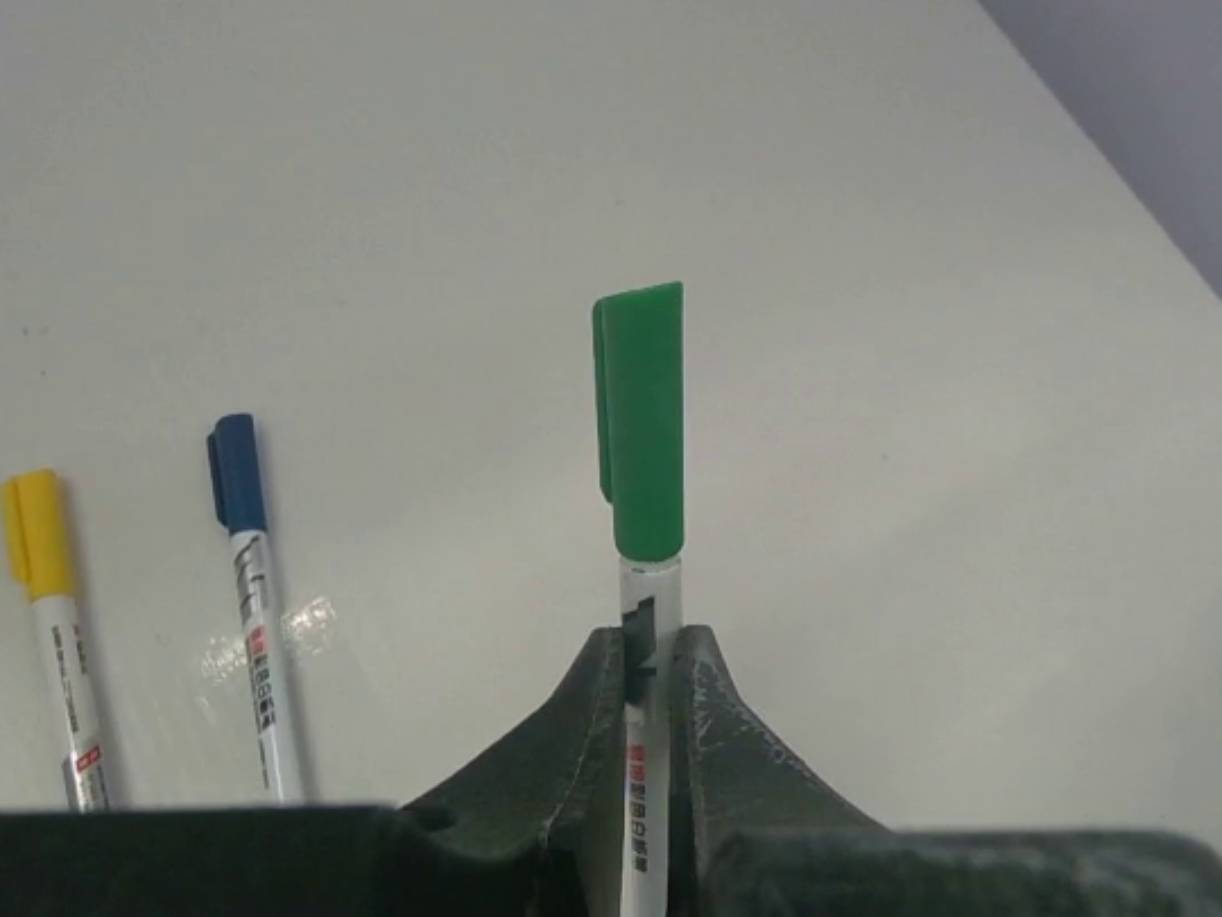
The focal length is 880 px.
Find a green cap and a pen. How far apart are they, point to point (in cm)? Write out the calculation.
Green cap: pixel (634, 324), depth ≈ 11.8 cm
Pen: pixel (37, 533), depth ≈ 24.7 cm
Offset across the image ≈ 18.3 cm
Depth offset = 24.7 - 11.8 = 12.9 cm
Total distance = sqrt(offset across the image^2 + depth offset^2) = sqrt(18.3^2 + 12.9^2) = 22.4 cm
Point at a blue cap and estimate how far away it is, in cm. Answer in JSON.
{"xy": [231, 442], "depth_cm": 27.9}
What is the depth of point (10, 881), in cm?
3.3
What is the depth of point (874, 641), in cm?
33.9
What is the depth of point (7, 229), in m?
0.293
